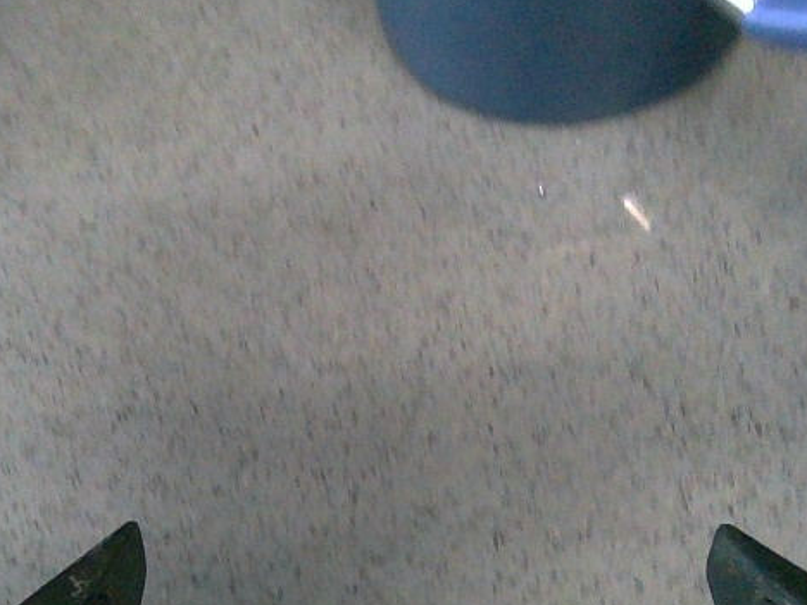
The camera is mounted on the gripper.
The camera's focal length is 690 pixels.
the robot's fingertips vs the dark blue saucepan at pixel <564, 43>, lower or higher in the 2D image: lower
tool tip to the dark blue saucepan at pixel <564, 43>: 20.0 centimeters
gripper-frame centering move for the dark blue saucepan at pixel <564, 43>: right 6.2 centimeters, then up 5.5 centimeters
